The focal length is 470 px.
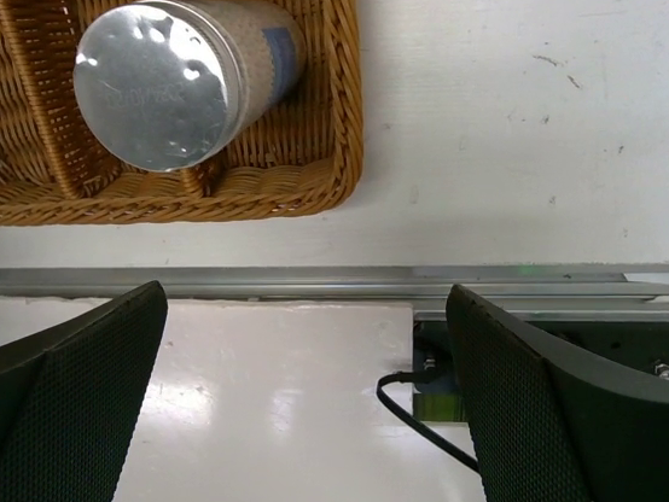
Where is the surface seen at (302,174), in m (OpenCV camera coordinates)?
(-0.021, -0.050, 0.306)

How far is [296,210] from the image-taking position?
0.282 m

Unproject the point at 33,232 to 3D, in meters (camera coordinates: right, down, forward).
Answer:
(-0.256, -0.016, 0.393)

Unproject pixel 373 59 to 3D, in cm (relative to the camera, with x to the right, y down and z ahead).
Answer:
(2.4, -12.0, 29.4)

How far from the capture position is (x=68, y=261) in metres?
0.402

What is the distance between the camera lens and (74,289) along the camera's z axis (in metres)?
0.417

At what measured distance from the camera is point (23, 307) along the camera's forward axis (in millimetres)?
429

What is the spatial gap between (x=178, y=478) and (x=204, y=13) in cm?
50.4

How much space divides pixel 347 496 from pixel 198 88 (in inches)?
18.09

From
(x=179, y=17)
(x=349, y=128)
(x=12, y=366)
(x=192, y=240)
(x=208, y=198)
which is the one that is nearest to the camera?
(x=12, y=366)

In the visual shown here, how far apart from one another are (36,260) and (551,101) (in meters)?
0.424

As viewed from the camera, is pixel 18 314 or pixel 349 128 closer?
pixel 349 128

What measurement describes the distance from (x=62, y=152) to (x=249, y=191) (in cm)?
12.1

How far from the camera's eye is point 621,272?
1.129ft

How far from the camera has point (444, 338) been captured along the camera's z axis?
1.257ft

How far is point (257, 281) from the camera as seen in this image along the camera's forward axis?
389 mm

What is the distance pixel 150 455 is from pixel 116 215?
12.79 inches

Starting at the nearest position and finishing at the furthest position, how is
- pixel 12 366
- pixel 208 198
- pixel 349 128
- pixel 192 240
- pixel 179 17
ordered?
1. pixel 12 366
2. pixel 179 17
3. pixel 349 128
4. pixel 208 198
5. pixel 192 240

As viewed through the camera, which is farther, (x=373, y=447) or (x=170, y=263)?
(x=373, y=447)

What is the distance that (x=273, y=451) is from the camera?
47.5 cm

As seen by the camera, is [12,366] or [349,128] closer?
[12,366]

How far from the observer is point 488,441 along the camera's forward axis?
0.115 m

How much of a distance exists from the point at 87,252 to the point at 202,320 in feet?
0.369
